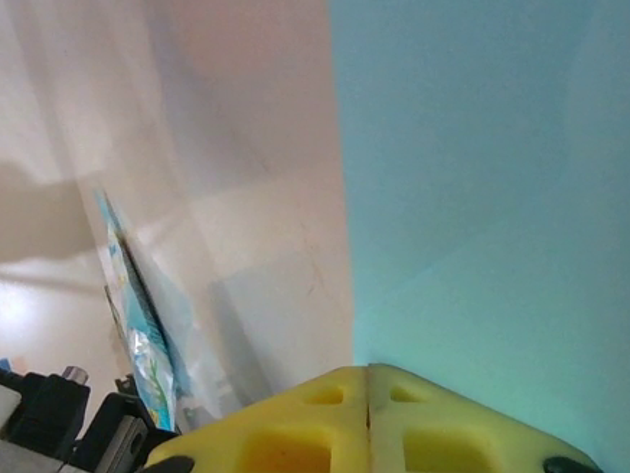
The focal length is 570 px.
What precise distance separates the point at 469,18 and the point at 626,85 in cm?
1.9

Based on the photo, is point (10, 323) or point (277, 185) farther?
point (10, 323)

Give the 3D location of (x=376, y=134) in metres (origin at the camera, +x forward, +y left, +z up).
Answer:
(0.081, -0.009, 0.015)

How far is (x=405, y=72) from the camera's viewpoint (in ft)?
0.230

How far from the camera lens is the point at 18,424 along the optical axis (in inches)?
4.28

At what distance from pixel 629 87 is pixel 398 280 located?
50 millimetres

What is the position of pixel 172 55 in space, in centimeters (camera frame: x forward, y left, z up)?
(16.3, 4.1, 5.2)

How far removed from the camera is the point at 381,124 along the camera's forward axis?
79mm

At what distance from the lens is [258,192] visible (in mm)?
133

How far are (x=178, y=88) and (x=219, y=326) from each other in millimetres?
91

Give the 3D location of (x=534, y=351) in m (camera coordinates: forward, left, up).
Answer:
(0.066, -0.026, -0.013)

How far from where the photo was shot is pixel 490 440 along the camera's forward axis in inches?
2.75

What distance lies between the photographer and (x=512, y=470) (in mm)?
62

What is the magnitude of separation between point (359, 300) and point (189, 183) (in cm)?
10.4

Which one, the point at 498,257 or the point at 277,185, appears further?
the point at 277,185

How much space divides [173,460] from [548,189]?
1.99 inches

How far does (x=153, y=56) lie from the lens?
182 millimetres

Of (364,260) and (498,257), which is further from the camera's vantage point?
(364,260)

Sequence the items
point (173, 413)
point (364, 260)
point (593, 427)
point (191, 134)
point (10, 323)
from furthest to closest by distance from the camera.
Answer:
point (10, 323) → point (173, 413) → point (191, 134) → point (364, 260) → point (593, 427)

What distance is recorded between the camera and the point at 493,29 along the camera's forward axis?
55 millimetres

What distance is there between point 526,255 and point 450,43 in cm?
2.5

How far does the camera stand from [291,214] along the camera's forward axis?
0.119 m

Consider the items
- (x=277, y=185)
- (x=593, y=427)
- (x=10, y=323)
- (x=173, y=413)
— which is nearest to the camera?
(x=593, y=427)
